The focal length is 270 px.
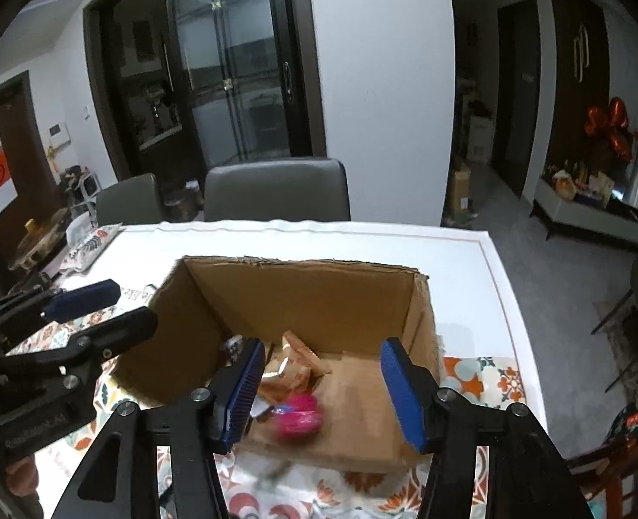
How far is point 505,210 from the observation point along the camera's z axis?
1.88 m

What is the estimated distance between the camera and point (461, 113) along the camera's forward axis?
8.574 feet

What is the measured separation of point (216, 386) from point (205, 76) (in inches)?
62.51

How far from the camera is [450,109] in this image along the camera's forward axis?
944 millimetres

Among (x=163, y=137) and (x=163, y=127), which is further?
(x=163, y=127)

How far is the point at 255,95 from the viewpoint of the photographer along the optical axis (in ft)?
3.85

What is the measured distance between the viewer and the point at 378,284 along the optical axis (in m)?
0.22

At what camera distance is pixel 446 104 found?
931 millimetres

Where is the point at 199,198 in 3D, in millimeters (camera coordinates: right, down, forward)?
(-1105, -569, 2250)

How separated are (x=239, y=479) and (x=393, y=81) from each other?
1.30m

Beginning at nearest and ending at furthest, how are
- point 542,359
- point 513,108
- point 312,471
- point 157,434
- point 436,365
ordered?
1. point 157,434
2. point 436,365
3. point 312,471
4. point 542,359
5. point 513,108

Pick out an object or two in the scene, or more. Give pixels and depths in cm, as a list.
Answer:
- pink pack (298,418): 22.1 cm

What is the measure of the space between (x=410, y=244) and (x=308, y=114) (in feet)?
3.06

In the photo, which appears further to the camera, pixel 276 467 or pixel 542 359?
pixel 542 359

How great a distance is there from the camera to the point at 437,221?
4.349 ft

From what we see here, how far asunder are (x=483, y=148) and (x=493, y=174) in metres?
0.42

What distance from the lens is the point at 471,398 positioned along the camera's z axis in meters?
0.24

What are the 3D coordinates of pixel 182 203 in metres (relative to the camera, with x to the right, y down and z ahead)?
(-1.187, -0.491, 2.066)
